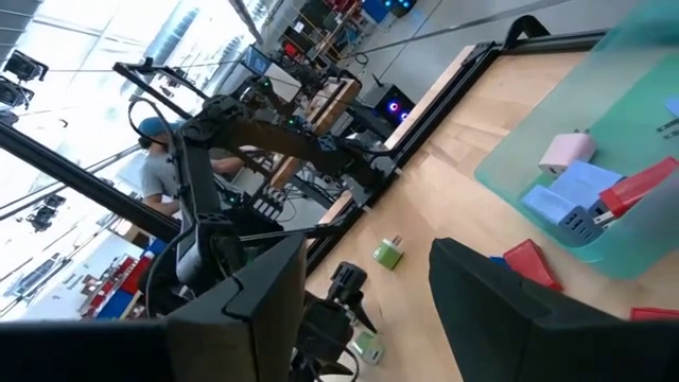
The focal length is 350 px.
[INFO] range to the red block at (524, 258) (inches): 13.9
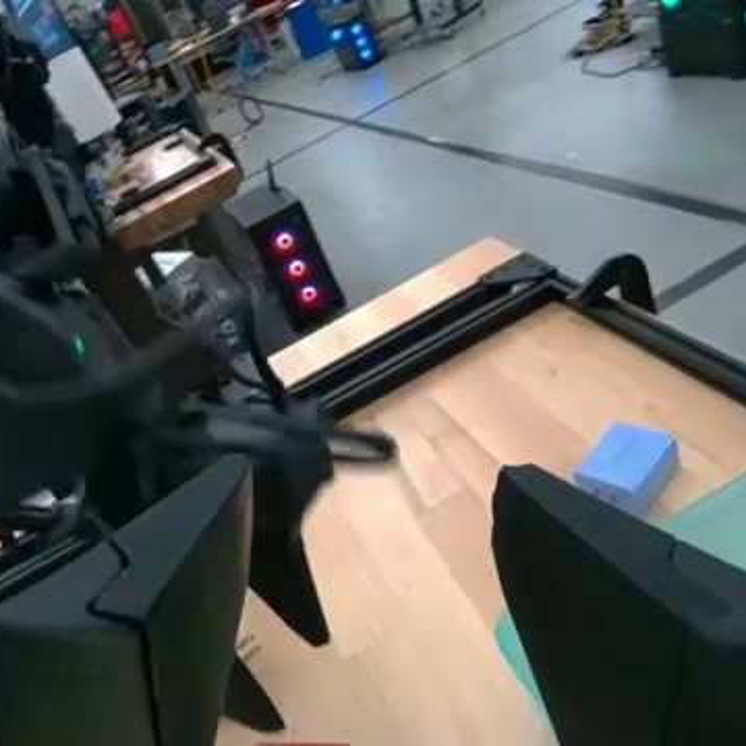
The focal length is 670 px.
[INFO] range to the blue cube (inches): 17.3
